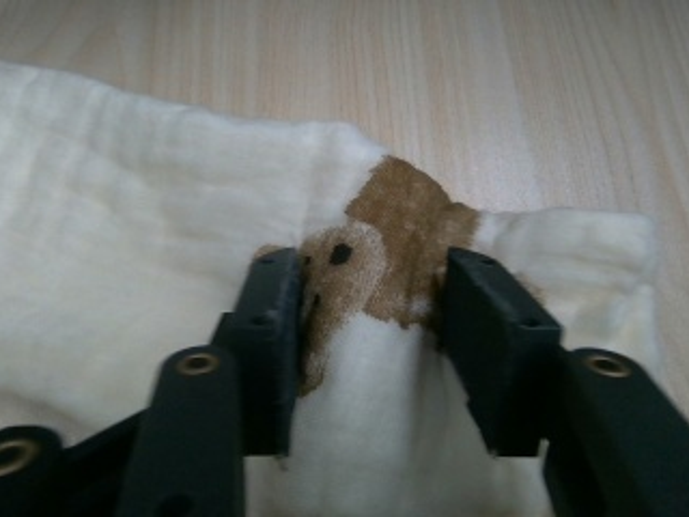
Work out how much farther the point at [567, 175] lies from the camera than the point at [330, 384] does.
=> The point at [567, 175] sits 4.9 centimetres further back.
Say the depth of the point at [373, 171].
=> Somewhere near 10.3 centimetres.
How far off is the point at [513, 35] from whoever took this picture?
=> Looks like 15.7 centimetres.
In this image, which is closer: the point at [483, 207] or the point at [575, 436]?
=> The point at [575, 436], I think.
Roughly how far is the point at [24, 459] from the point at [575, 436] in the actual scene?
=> approx 6.9 centimetres
